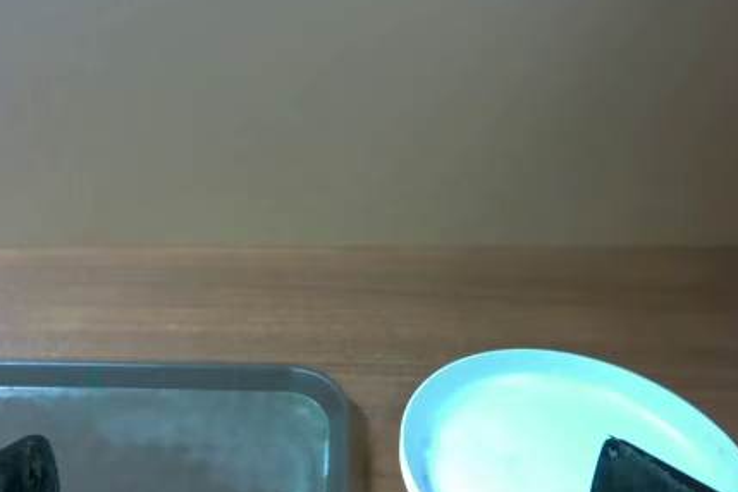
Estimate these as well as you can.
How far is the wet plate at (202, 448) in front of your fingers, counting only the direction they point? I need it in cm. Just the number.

19.8

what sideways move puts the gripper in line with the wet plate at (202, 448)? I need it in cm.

left 7.9

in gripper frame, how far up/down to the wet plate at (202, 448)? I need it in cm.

down 18.3

